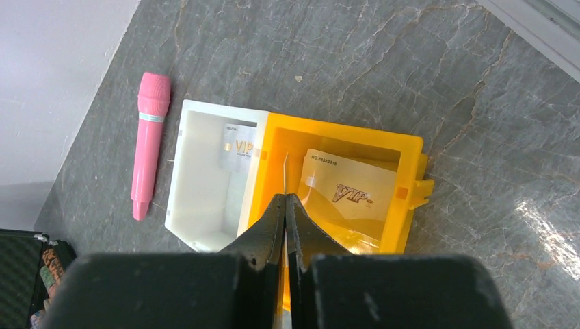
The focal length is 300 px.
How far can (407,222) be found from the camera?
9.35 inches

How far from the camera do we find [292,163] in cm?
26.2

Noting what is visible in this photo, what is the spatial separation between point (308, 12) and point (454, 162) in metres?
0.213

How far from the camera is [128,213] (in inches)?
21.24

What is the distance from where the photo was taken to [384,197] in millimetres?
222

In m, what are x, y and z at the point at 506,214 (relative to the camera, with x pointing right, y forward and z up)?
(0.156, 0.209, -0.035)

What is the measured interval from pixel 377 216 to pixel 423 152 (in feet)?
0.227

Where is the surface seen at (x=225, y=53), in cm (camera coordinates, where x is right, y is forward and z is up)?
(-8.4, 39.2, 15.0)

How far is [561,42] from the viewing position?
19.4 centimetres

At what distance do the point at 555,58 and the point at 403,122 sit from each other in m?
0.104

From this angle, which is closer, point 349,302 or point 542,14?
point 349,302

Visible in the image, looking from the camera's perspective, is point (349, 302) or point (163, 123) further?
point (163, 123)

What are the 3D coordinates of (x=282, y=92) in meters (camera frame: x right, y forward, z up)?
(-0.006, 0.333, 0.083)

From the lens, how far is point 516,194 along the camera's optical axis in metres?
0.207

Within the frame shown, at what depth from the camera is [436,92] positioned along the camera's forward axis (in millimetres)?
238

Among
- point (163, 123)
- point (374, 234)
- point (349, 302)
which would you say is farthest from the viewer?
point (163, 123)

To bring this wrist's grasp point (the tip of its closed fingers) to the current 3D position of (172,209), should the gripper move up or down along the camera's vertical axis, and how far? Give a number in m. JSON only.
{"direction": "down", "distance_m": 0.030}

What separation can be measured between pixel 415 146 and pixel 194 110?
21.6 centimetres

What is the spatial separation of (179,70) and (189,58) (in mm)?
27

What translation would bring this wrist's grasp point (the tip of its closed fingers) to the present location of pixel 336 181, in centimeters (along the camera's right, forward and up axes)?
(4.1, 9.5, 0.4)

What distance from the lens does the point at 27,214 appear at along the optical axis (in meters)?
0.835

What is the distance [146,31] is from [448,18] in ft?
1.587

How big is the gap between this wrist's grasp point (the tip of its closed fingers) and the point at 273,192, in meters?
0.105

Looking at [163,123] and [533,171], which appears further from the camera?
[163,123]

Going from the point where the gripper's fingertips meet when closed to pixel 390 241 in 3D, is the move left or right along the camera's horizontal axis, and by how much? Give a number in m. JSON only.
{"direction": "right", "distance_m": 0.065}

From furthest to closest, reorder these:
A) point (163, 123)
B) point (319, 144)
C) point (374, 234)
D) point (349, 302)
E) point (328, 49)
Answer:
point (163, 123)
point (328, 49)
point (319, 144)
point (374, 234)
point (349, 302)

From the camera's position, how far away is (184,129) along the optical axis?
1.015 ft
